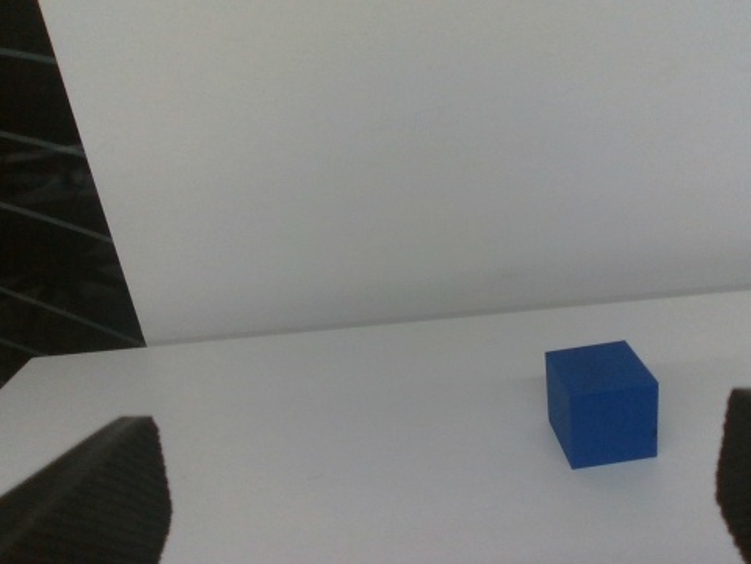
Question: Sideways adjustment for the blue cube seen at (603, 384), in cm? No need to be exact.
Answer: Estimate: 10 cm right.

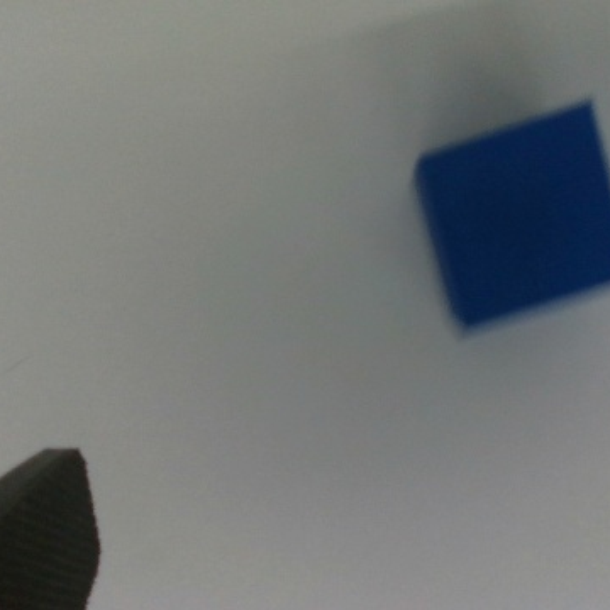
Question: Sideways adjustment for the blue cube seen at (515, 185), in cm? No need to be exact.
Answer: Estimate: 4 cm right.

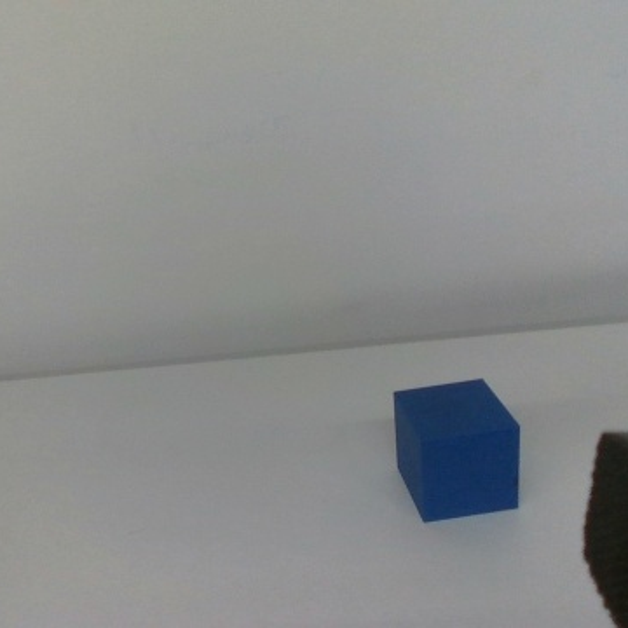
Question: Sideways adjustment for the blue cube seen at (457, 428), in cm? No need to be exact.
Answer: Estimate: 10 cm right.

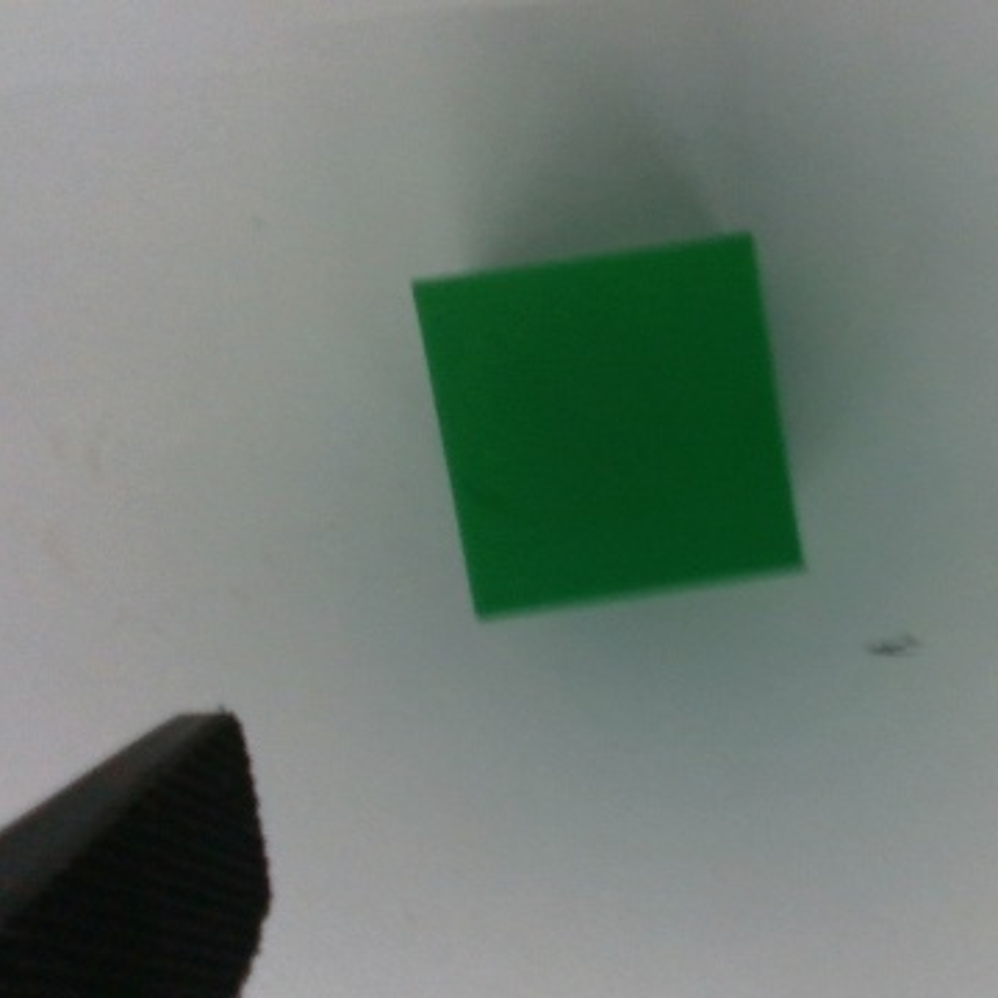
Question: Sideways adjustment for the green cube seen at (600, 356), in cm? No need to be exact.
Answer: Estimate: 2 cm left.

